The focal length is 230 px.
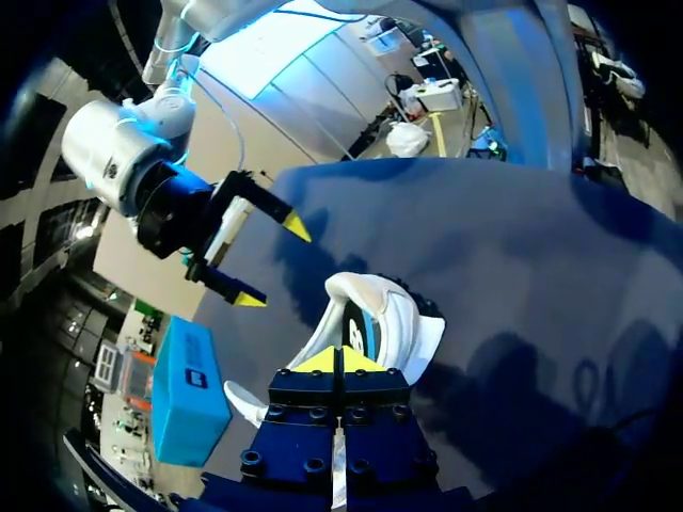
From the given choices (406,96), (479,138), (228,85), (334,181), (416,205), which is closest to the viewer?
(416,205)

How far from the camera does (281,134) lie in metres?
1.81

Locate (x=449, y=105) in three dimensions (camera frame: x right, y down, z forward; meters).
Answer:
(1.030, -1.465, 1.552)

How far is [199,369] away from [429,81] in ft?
8.74

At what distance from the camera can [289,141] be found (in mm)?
1879

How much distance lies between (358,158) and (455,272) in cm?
227.0

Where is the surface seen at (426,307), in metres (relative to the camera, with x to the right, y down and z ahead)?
(0.087, 0.047, 0.213)

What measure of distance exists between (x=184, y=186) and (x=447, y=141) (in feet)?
6.09

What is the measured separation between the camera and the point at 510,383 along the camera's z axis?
0.446 feet

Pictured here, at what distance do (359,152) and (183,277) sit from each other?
2.35 m

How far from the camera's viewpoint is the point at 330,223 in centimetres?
44.8

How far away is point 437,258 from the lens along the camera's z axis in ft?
0.84

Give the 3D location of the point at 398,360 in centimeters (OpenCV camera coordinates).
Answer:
(4.3, 7.2, 15.1)

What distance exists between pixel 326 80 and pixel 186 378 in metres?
2.55

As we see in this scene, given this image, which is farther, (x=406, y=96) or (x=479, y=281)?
(x=406, y=96)

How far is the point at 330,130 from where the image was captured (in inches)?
81.07

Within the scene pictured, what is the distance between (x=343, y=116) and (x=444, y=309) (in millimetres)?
2436

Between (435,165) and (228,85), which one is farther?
(228,85)

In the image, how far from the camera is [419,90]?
1.64 meters

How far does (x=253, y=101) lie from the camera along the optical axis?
153.3 centimetres

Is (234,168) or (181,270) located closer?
(234,168)

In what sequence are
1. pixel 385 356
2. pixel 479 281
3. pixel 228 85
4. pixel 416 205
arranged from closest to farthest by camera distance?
pixel 385 356 < pixel 479 281 < pixel 416 205 < pixel 228 85

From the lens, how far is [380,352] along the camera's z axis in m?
0.15
